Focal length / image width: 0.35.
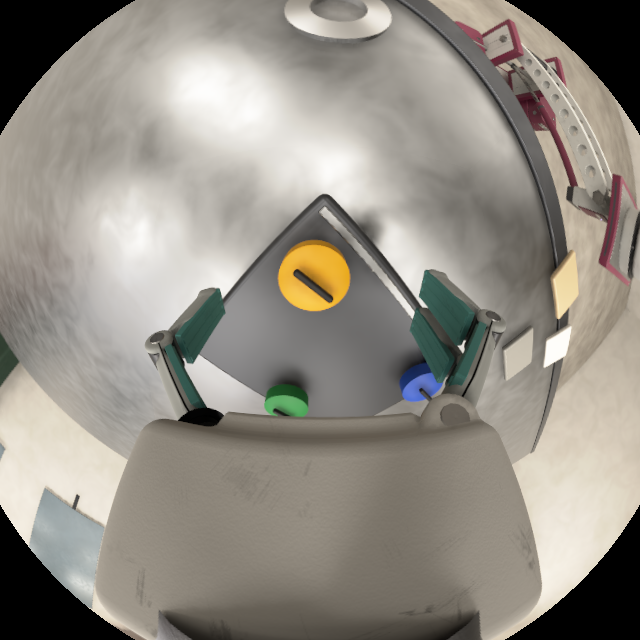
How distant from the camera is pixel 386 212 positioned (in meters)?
0.165

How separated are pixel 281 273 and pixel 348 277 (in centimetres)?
4.8

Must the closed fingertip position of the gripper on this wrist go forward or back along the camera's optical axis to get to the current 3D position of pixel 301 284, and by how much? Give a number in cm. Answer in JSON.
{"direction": "forward", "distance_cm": 2.4}

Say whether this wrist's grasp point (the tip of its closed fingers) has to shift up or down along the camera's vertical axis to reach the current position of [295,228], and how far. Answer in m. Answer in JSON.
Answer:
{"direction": "up", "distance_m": 0.058}

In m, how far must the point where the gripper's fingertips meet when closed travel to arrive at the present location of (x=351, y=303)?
0.073

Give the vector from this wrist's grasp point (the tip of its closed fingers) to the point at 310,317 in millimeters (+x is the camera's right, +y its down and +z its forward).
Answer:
(-9, 10, 75)

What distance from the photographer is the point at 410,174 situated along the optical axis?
0.145 meters

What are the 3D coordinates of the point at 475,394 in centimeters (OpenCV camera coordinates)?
(4.4, 2.1, 5.0)

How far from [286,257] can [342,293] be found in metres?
0.048

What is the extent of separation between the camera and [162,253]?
0.177 metres

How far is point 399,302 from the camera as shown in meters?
0.193

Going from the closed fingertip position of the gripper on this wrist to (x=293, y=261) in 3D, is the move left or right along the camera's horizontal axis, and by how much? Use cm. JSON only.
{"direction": "left", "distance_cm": 1.8}

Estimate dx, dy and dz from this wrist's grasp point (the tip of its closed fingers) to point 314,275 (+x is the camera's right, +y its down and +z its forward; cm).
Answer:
(-0.4, -1.9, 2.0)

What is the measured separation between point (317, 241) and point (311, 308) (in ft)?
0.166

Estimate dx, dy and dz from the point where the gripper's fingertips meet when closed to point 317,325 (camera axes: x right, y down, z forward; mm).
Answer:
(-2, 17, 80)

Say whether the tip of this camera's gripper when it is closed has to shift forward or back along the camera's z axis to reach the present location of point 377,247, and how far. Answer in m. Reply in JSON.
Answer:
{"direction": "forward", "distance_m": 0.052}

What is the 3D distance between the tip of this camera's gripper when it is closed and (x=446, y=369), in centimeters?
8.0

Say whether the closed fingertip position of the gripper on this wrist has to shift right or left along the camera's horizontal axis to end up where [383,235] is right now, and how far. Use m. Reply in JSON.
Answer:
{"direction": "right", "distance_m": 0.054}

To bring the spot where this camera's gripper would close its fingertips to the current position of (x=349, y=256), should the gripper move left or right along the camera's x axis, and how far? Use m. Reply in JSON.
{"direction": "right", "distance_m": 0.024}

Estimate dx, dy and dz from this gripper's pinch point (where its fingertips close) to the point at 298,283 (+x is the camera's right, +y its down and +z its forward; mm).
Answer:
(-15, -14, 23)
